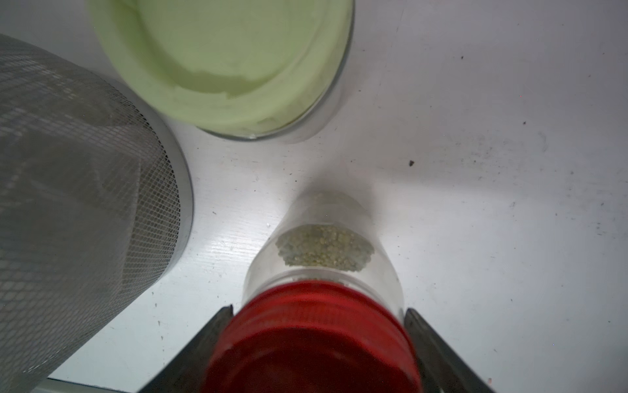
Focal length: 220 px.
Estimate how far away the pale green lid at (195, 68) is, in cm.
6.7
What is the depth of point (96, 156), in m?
0.120
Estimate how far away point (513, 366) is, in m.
0.201
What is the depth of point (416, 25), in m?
0.157
